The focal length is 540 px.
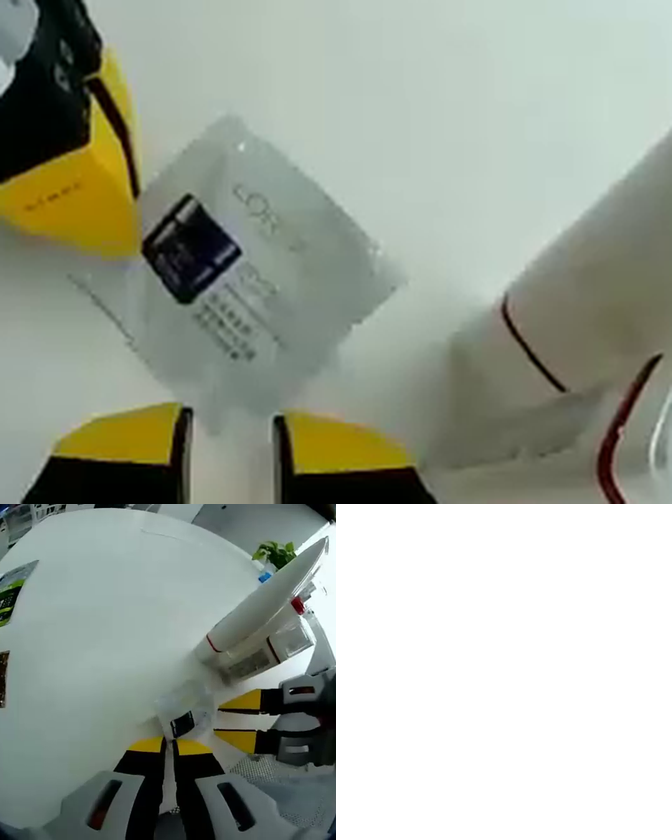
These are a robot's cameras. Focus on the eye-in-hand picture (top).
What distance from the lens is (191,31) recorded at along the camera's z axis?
18.8 cm

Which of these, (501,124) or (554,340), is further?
(501,124)

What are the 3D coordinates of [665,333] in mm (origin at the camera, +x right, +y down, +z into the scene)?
(61, 17, 84)

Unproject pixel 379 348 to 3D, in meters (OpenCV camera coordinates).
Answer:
(0.013, 0.028, 0.156)

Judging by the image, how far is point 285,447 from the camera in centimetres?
10.1

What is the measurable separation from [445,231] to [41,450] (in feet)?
0.457

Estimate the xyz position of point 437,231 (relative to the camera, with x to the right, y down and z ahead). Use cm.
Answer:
(3.4, -0.6, 17.8)

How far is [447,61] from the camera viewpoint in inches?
8.51

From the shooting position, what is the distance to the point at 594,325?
10.2 cm

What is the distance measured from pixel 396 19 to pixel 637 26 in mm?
188

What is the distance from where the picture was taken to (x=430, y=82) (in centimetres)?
20.8

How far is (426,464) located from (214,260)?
0.084m

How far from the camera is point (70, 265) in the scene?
0.140 m

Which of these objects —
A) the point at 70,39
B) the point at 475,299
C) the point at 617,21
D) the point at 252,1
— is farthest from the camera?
the point at 617,21

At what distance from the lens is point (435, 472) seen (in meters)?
0.137

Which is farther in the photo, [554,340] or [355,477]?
[554,340]

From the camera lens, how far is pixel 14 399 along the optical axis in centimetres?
12.1

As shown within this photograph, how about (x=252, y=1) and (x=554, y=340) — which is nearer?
(x=554, y=340)

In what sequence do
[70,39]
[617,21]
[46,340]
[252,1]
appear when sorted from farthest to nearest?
[617,21] > [252,1] > [46,340] > [70,39]

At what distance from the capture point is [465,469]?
0.111 meters

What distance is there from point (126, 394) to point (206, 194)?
5.8cm

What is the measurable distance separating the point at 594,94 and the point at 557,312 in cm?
17.2
